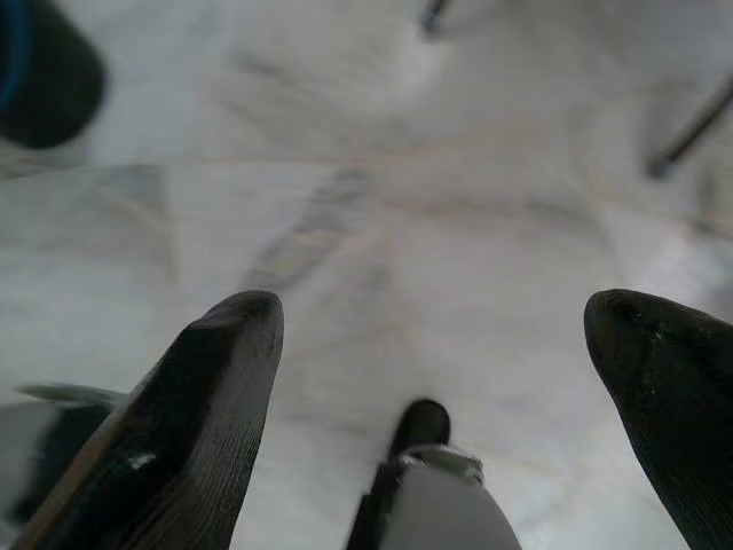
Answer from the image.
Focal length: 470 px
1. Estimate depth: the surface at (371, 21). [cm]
72.6
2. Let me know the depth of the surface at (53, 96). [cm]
74.0
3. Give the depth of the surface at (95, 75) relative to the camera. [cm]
79.5
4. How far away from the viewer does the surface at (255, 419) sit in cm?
8.1
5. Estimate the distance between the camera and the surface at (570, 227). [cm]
60.3
